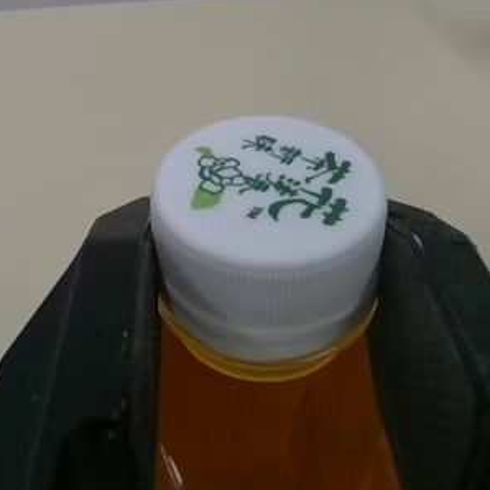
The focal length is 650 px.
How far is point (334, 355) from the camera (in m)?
0.08
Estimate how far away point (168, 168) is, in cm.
8.8
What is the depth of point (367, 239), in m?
0.08
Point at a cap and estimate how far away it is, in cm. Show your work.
Location: (268, 206)
Edges: (155, 239), (382, 239)
Size in pixels = 382 − 155 = 227 px
Real size ≈ 2.8 cm
Distance from the camera = focal length × real size / size in pixels = 650 × 2.8 / 227 = 8.0 cm
